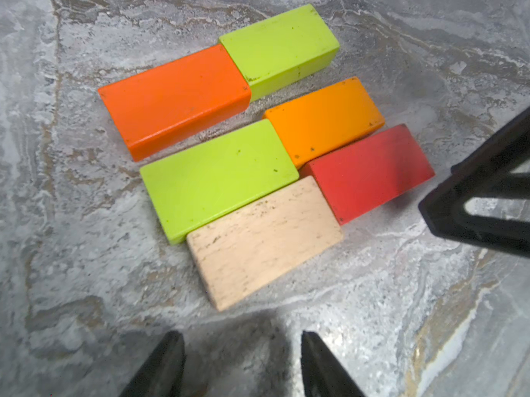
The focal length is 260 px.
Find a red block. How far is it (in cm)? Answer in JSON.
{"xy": [365, 173], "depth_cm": 11.0}
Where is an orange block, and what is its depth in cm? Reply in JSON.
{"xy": [162, 104], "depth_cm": 10.3}
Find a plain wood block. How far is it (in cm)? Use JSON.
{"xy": [250, 247], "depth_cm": 9.4}
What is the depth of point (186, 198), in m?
0.09
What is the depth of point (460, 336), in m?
0.11
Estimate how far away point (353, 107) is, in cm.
11.8
